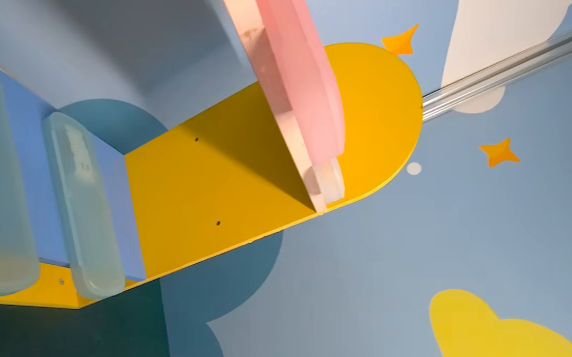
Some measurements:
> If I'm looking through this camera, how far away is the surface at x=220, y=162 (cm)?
~49.7 centimetres
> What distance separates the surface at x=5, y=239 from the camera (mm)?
~242 millimetres
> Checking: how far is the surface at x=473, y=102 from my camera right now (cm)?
~83.8 centimetres
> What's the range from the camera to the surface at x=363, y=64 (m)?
~0.491 metres
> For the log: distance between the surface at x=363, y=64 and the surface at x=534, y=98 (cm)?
~46.9 centimetres
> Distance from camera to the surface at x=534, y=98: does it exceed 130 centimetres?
No
